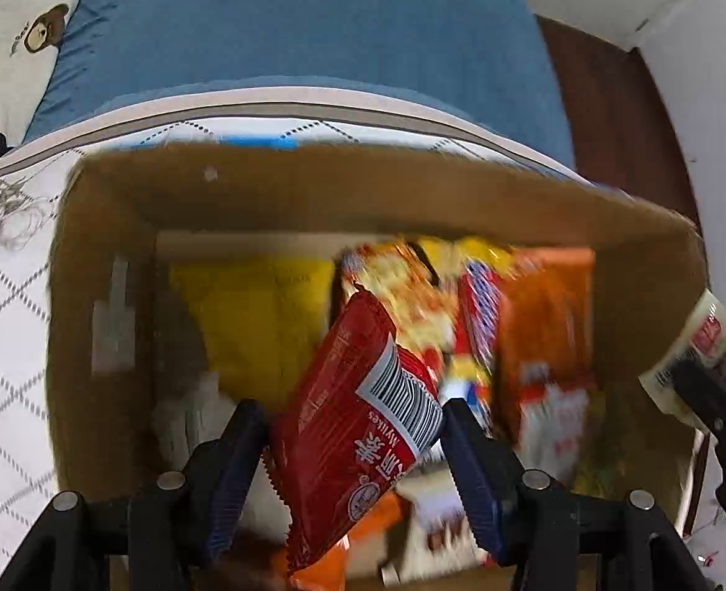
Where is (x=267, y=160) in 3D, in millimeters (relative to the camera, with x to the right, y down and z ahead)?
(-35, -50, 131)

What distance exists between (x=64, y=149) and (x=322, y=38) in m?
0.559

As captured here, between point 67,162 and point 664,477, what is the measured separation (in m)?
0.487

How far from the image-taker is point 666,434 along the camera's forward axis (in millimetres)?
186

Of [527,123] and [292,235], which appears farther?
[527,123]

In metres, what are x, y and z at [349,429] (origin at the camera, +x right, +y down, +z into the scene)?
(-0.003, 0.034, 0.093)

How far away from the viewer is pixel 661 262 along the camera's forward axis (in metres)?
0.197

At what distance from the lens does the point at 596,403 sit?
218mm

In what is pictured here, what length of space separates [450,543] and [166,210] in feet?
0.797

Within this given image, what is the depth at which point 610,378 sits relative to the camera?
0.229 metres

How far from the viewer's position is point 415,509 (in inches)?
7.08

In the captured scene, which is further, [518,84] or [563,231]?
[518,84]

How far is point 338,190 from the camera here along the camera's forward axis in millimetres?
160

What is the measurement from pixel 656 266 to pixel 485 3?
2.690 feet

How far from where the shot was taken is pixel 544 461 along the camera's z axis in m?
0.195

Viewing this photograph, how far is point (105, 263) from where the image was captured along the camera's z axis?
139 millimetres

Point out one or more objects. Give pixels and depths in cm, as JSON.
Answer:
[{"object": "red snack packet", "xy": [358, 431], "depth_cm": 9.2}, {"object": "open cardboard box", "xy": [112, 231], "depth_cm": 14.4}]
